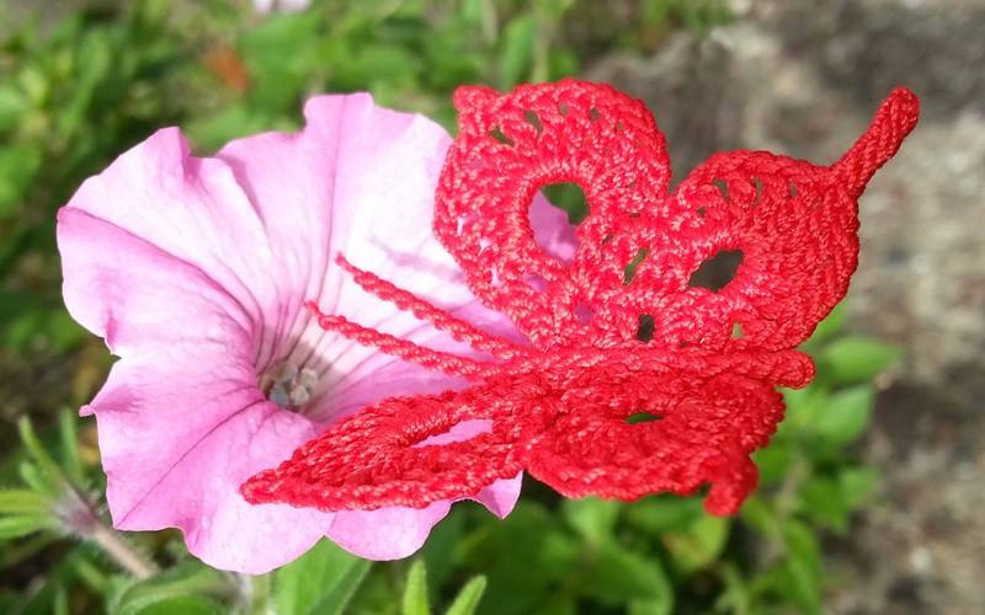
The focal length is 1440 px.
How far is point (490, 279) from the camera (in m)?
0.18
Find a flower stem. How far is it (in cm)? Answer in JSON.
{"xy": [100, 533], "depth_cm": 21.4}
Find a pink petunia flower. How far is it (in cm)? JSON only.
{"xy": [254, 327], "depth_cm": 19.8}
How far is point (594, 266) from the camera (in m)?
0.17
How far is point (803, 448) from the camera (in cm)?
30.2
